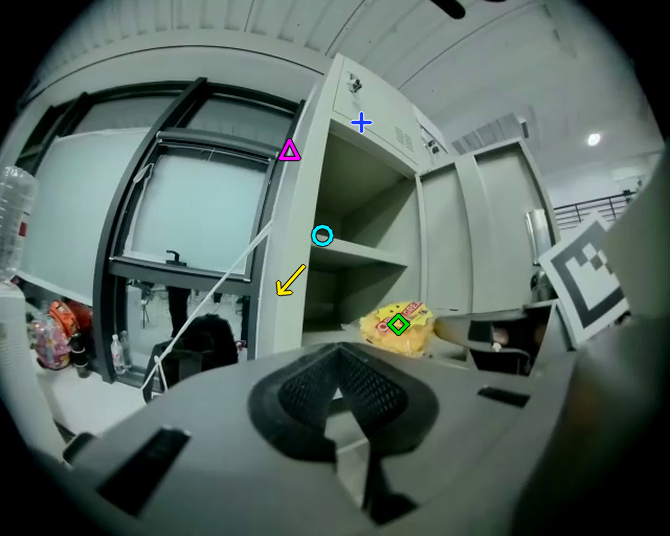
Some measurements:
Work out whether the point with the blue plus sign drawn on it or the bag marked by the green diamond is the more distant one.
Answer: The point with the blue plus sign drawn on it.
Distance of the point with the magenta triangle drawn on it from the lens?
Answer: 88.4 cm.
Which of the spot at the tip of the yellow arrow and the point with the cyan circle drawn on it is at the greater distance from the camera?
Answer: The point with the cyan circle drawn on it.
